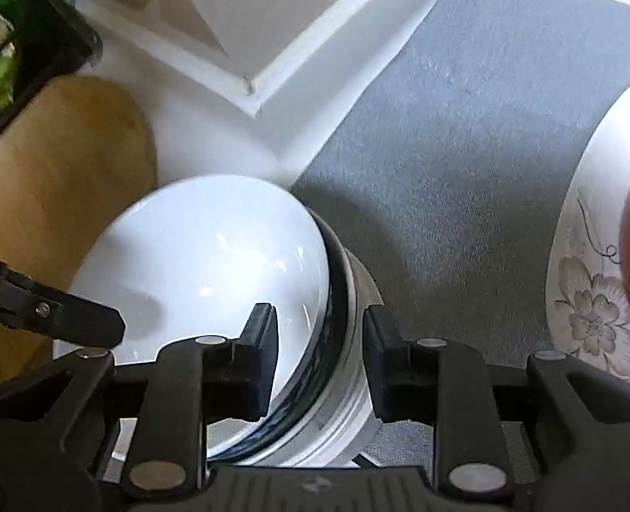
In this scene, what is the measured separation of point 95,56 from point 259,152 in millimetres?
253

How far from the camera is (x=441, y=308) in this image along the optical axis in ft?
0.831

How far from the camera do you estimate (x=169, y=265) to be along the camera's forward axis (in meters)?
0.197

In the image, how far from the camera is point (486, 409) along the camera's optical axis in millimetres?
76

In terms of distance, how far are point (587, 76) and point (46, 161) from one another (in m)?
0.409

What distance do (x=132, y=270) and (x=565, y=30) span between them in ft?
0.894

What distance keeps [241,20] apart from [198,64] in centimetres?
6.4

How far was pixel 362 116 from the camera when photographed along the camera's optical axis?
316 millimetres

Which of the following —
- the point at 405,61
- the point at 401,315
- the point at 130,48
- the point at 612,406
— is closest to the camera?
the point at 612,406

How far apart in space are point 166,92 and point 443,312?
0.916 feet

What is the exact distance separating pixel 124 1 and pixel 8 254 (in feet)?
0.704

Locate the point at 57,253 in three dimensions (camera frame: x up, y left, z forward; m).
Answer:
(-0.002, 0.183, 0.362)

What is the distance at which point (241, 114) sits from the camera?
318 mm

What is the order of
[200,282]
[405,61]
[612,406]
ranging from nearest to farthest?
[612,406], [200,282], [405,61]

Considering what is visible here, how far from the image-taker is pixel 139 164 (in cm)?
37.2

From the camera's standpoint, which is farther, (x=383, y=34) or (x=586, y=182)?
(x=383, y=34)

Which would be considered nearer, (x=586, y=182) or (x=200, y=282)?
(x=200, y=282)

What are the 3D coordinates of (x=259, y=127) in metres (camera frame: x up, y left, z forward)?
(0.075, 0.033, 0.315)

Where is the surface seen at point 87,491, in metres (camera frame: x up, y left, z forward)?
(-0.028, 0.026, 0.055)

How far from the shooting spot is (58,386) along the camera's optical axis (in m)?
0.080

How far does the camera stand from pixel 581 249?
210 mm

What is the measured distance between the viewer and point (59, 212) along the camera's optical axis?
38.2cm
